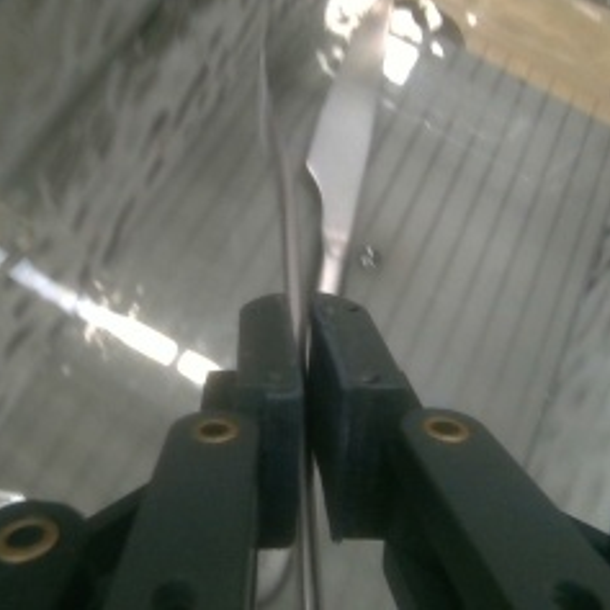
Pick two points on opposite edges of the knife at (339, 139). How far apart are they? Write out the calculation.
True size ≈ 2.1 cm
Edge pixels: (314, 134), (370, 146)
Apparent size = √((370 - 314)² + (146 - 134)²) = 57 px
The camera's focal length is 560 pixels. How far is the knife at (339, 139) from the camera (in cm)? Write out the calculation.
Distance = focal length · true size / apparent size = 560 · 2.1 / 57 = 20.6 cm
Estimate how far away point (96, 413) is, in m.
0.165
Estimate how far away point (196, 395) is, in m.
0.171
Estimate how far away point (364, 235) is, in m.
0.195
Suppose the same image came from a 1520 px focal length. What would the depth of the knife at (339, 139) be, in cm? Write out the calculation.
Distance = focal length · true size / apparent size = 1520 · 2.1 / 57 = 56.0 cm
